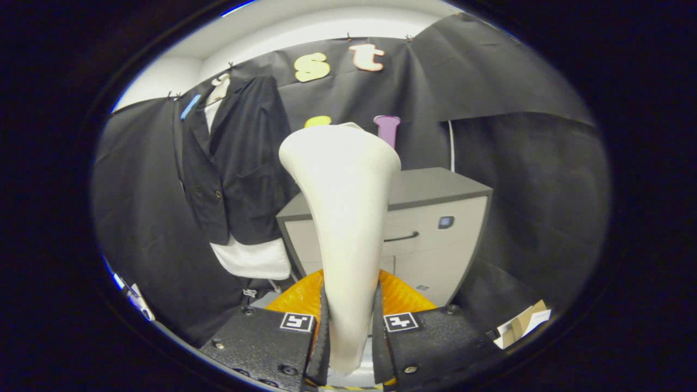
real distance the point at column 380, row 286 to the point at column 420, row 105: 0.788 meters.
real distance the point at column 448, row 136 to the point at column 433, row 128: 0.088 meters.
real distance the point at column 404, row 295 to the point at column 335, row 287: 0.044 meters.
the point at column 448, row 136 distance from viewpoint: 0.661 meters.
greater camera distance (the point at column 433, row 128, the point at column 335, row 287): The point at column 433, row 128.
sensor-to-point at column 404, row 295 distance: 0.091 meters.
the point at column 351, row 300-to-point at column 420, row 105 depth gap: 0.528 meters.
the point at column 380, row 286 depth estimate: 0.104 meters.
